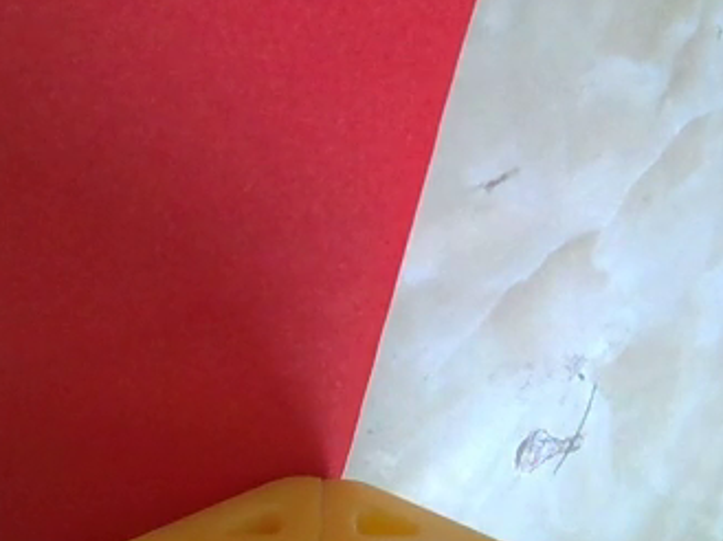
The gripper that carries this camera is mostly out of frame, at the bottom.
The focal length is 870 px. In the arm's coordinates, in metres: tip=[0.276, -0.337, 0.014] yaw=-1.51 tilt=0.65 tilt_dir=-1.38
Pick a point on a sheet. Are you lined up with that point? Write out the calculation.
Sheet: at (23, 69)
Where the gripper would land if it went straight down: (320, 522)
Gap right in the picture ≈ -0.026 m
Gap up in the picture ≈ 0.053 m
Picture right, in the arm's axes = (cos(yaw), sin(yaw)) = (cos(-1.51), sin(-1.51)) = (0.061, -0.998)
Picture up, in the arm's axes = (-sin(yaw), cos(yaw)) = (0.998, 0.061)
Move = gap right × picture right + gap up × picture up = -0.026 × (0.061, -0.998) + 0.053 × (0.998, 0.061) = (0.051, 0.029) m
Target = tip + move = (0.276, -0.337) + (0.051, 0.029) = (0.327, -0.308) m
Length of the move = √(0.051² + 0.029²) = 0.059 m
Lined up (within 0.02 m)? 0.059 ≥ 0.02, so no
